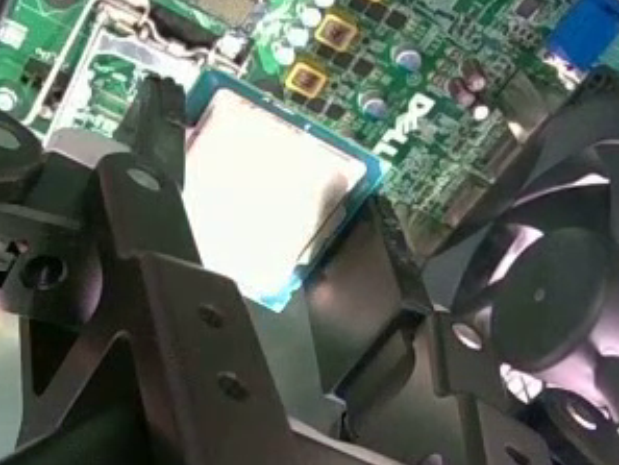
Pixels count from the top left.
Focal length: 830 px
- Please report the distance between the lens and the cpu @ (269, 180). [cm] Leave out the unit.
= 14.9
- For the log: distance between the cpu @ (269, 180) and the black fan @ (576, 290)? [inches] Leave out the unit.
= 3.4
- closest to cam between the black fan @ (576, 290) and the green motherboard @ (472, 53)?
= black fan
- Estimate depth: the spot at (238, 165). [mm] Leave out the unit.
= 147
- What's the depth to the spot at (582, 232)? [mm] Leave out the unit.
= 206
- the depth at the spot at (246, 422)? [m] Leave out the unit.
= 0.075
